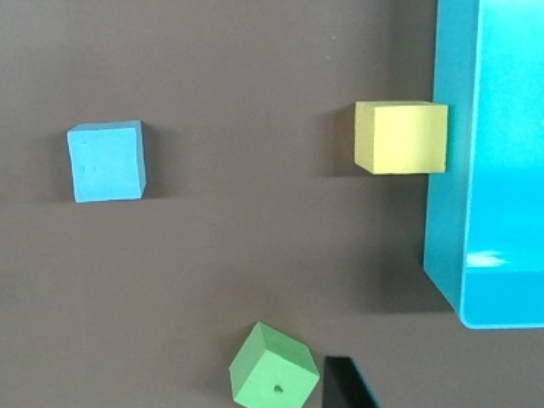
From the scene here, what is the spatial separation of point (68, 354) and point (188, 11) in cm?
36.7

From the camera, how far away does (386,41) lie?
0.55 m

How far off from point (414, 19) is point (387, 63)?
4.7 centimetres

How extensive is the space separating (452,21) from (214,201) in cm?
27.2

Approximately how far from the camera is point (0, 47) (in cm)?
49.3

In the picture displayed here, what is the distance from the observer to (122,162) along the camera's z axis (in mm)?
478

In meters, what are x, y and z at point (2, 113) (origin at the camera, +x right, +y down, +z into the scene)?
(-0.256, -0.085, 0.508)

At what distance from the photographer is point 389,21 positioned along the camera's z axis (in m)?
0.54

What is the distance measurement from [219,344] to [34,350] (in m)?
0.19

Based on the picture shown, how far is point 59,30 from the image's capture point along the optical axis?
1.632ft

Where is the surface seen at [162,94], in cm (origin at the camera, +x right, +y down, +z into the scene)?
(-10.5, -10.4, 52.6)

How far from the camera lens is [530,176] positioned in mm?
599

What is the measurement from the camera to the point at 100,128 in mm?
477

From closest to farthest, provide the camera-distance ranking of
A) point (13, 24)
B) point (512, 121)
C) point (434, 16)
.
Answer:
point (13, 24)
point (434, 16)
point (512, 121)

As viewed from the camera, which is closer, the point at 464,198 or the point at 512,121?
the point at 464,198

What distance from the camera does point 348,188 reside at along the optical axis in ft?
1.89

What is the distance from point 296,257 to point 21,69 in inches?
12.81

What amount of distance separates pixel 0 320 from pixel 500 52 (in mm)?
561

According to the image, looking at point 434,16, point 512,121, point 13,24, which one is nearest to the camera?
point 13,24

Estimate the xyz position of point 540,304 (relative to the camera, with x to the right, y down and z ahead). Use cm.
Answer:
(23.7, 8.8, 54.8)

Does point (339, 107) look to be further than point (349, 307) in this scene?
No

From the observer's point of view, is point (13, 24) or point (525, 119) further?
point (525, 119)

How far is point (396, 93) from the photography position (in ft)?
1.83
